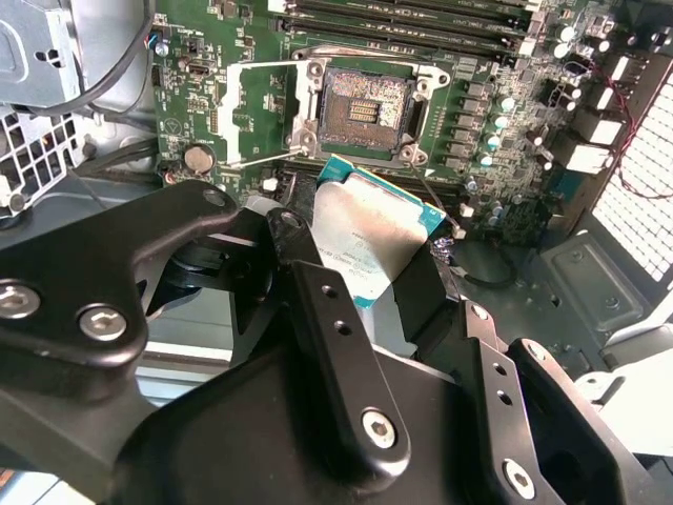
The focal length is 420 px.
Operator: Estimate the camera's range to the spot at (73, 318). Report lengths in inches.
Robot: 2.4
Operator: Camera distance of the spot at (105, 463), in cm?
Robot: 5.5
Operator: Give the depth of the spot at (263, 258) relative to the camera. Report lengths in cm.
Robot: 11.1
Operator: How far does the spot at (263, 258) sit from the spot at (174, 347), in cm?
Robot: 12.2
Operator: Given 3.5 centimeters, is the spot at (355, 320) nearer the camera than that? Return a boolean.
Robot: False
